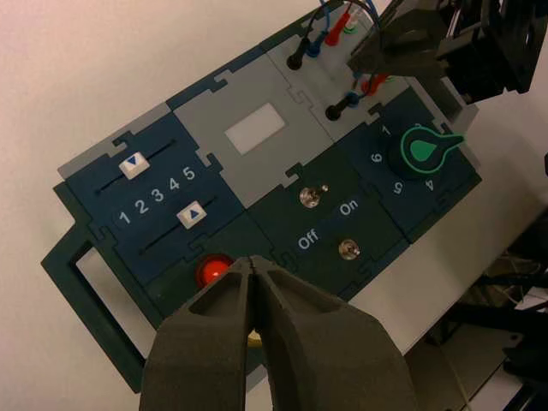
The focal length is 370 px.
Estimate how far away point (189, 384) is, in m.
0.069
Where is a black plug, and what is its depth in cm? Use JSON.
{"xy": [294, 62], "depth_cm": 32.0}
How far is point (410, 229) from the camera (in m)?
0.320
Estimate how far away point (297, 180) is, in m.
0.310
